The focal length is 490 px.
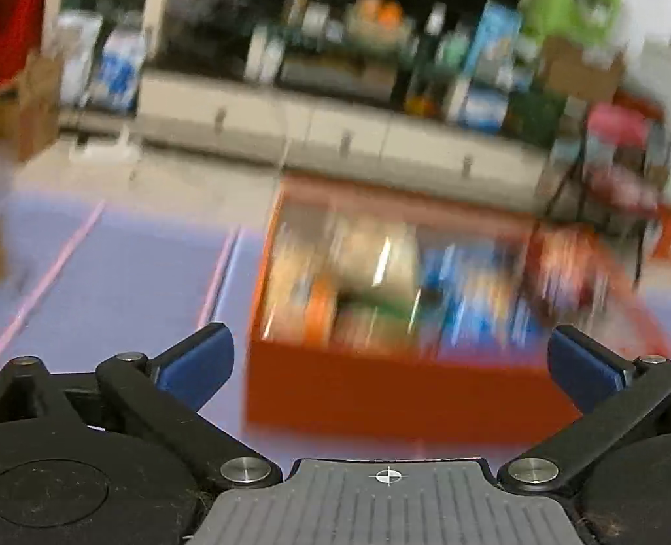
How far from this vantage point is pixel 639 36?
1.73m

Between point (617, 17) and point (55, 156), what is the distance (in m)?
2.30

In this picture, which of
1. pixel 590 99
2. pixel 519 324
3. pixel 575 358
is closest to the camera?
pixel 575 358

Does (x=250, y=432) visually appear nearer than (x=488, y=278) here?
Yes

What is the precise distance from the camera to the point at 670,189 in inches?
60.92

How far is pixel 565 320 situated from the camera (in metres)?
0.30

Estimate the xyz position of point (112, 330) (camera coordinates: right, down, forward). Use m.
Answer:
(-0.174, 0.049, 0.352)

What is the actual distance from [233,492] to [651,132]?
6.153ft

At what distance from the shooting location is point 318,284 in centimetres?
29.6

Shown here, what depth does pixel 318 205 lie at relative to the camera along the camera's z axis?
1.273ft

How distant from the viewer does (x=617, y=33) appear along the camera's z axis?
172.5 centimetres

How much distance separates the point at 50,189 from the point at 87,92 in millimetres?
422

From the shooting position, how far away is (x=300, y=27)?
137.6cm

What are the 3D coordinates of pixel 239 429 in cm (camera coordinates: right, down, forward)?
(-6.5, 10.4, 30.7)

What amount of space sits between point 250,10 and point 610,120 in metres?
1.23

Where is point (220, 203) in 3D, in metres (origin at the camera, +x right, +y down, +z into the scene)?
(-0.326, -0.186, 1.339)

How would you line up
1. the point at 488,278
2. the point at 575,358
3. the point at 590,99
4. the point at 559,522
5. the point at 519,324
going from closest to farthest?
the point at 559,522
the point at 575,358
the point at 519,324
the point at 488,278
the point at 590,99

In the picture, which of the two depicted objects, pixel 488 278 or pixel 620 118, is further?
pixel 620 118

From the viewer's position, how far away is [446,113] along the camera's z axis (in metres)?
1.50

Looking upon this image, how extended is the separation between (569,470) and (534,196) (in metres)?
1.68

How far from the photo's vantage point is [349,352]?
25.2cm

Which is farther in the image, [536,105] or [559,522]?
[536,105]

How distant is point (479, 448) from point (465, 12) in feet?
5.06
